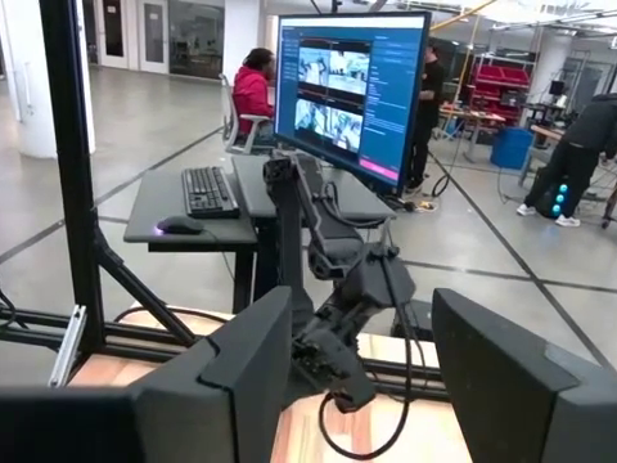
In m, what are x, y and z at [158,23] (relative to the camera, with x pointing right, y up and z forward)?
(-1.971, 2.738, 5.535)

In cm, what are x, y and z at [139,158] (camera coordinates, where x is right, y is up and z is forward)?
(-173.2, 74.6, 433.0)

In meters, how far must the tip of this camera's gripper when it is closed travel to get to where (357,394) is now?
0.391

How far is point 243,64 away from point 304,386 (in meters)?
3.510

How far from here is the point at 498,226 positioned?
406.7cm

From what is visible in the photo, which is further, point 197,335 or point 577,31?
point 577,31

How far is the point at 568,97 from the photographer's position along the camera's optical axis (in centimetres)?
507.4

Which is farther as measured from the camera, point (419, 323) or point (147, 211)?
point (419, 323)

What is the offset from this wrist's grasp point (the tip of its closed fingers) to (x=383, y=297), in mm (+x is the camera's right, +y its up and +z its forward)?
(65, -51, 329)

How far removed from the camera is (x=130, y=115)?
17.791ft

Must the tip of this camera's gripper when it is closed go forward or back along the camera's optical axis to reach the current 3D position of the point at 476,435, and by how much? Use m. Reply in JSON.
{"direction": "back", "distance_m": 0.029}

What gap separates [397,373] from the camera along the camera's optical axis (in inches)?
32.43

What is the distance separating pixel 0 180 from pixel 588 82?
244.89 inches

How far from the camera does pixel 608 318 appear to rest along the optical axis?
109.93 inches

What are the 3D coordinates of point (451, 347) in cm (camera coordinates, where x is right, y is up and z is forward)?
(3.1, -2.5, 8.9)

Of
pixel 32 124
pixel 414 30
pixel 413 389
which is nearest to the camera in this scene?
pixel 413 389

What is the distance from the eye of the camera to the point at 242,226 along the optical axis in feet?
4.029

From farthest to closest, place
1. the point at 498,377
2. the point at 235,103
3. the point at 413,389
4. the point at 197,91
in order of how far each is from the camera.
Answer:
the point at 197,91 → the point at 235,103 → the point at 413,389 → the point at 498,377

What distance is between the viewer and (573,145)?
13.355 ft

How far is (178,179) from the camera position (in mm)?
1510

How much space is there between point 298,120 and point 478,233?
9.908 feet

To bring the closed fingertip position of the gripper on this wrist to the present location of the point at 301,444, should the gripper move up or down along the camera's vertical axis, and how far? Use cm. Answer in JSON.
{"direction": "down", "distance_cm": 32.5}

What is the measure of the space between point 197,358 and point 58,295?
2.548 meters

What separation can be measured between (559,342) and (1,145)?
5065 millimetres

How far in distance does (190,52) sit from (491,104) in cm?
417.6

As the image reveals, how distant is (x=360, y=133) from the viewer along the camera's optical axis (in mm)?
1138

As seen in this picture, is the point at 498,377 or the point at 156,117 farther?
the point at 156,117
